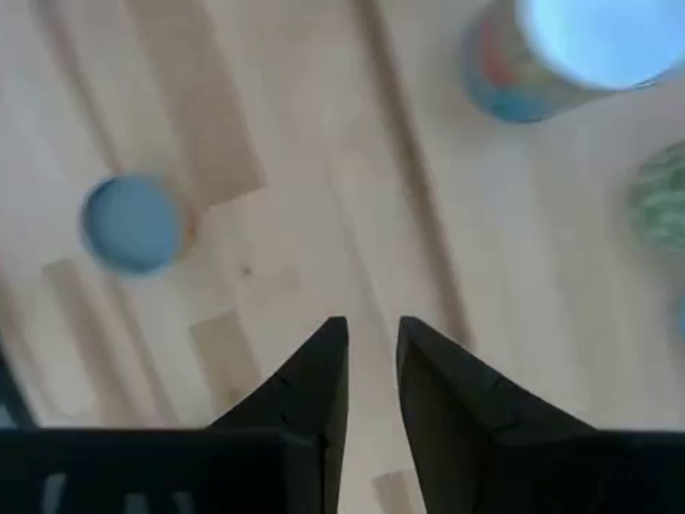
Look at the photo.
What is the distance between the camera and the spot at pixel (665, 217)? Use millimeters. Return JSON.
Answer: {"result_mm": 234}
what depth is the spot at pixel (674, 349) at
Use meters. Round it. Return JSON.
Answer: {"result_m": 0.28}
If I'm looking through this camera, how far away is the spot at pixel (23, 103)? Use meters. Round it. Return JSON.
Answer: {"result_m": 0.30}
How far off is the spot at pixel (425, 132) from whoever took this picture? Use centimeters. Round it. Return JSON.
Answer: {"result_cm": 26}
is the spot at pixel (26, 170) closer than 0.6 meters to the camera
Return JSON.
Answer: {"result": true}
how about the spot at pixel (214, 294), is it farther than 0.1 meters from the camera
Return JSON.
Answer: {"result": true}
